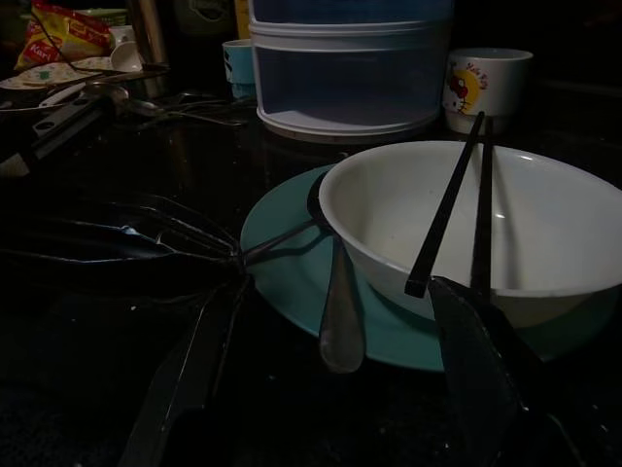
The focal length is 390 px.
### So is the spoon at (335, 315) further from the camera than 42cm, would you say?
no

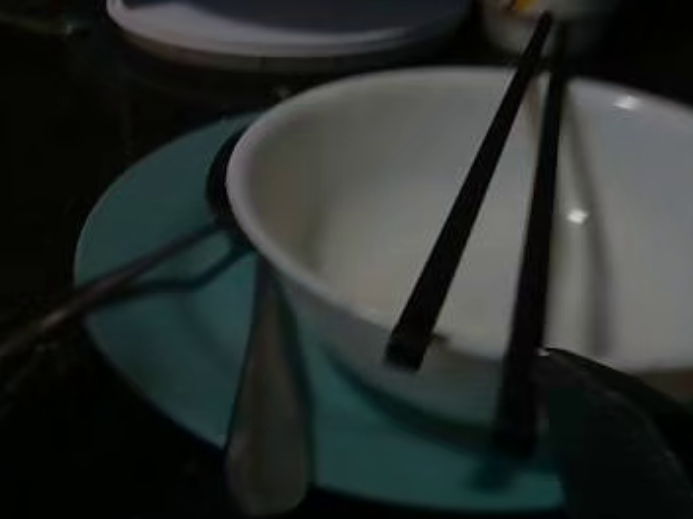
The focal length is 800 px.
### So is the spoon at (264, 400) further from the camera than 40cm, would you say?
no

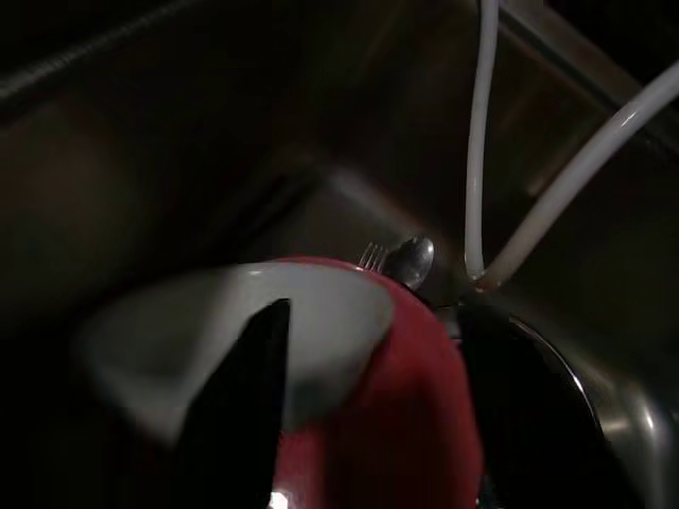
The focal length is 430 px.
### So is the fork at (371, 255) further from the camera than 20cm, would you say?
yes

